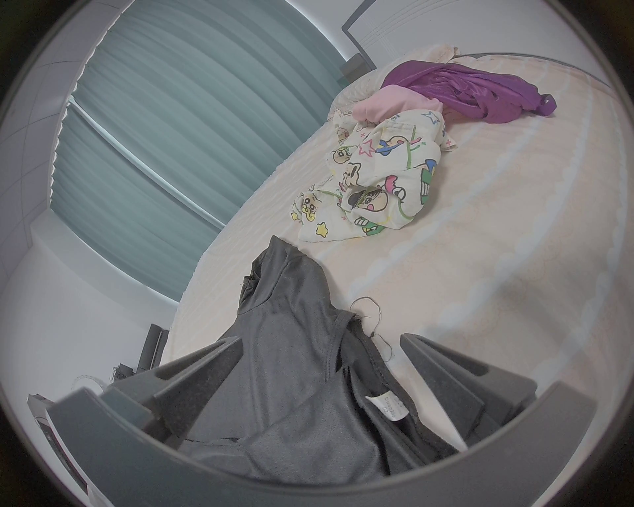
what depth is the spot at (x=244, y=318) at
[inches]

10.9

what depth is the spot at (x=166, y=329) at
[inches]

66.5

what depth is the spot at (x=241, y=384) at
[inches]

7.6

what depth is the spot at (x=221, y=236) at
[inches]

43.2

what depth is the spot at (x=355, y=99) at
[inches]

24.4

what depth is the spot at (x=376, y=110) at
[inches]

7.1

